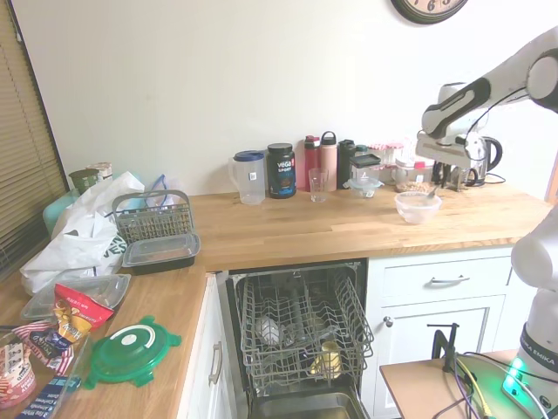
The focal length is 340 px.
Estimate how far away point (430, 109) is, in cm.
97.4
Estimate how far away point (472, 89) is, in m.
0.82
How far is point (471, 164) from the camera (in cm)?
107.9
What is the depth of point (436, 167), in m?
1.18
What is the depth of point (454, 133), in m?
0.98
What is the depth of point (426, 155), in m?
1.19
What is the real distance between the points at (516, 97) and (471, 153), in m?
0.31
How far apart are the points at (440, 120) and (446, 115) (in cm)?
2.5
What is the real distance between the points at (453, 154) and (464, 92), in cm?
30.6
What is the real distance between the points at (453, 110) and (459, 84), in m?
0.18
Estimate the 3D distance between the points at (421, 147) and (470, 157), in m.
0.17
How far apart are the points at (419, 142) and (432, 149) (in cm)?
5.1
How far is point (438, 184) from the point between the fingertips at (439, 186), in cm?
1.4
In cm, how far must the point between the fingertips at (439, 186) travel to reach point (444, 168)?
8.0
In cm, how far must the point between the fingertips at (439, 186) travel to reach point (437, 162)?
9.2
